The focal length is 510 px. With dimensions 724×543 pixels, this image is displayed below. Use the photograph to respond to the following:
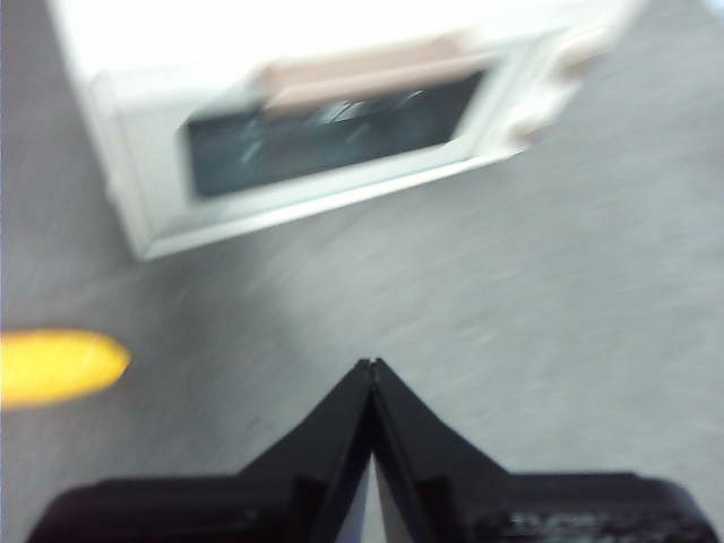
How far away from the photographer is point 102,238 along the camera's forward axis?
425mm

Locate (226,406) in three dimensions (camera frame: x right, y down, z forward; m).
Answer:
(-0.107, 0.100, 0.383)

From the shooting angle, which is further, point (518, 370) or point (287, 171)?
point (518, 370)

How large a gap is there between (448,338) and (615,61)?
49.4cm

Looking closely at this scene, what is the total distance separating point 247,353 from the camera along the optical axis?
0.405 meters

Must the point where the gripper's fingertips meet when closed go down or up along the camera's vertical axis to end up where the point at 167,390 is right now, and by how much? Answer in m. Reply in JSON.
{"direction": "down", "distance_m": 0.058}

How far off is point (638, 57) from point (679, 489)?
0.799 metres

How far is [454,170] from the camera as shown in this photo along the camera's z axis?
494 mm

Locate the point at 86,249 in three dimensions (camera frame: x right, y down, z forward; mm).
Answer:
(-230, -19, 418)

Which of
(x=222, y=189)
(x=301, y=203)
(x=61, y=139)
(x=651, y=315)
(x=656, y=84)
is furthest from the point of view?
(x=656, y=84)

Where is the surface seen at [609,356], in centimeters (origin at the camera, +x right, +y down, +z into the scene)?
(21.9, 7.8, 47.3)

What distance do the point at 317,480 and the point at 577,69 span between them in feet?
1.383

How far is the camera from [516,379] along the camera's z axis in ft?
1.453

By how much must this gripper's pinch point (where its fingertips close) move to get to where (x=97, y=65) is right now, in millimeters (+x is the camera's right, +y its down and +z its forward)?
(-129, -127, 119)

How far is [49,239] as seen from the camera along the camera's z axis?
0.416 meters

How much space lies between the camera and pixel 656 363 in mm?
479

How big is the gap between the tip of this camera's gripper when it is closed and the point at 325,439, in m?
0.035

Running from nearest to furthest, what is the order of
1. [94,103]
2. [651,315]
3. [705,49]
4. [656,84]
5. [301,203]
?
[94,103] < [301,203] < [651,315] < [656,84] < [705,49]

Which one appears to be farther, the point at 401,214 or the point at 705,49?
the point at 705,49

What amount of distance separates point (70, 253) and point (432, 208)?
1.051 ft

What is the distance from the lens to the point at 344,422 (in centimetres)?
9.5

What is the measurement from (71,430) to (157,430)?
0.056 meters

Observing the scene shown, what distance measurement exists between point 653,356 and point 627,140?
27.8 cm

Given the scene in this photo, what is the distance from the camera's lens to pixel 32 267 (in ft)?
1.320

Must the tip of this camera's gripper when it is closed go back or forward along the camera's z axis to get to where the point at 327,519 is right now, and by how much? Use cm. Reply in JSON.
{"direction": "back", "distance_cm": 4.9}

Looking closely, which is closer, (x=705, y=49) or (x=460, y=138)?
(x=460, y=138)

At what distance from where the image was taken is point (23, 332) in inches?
14.89
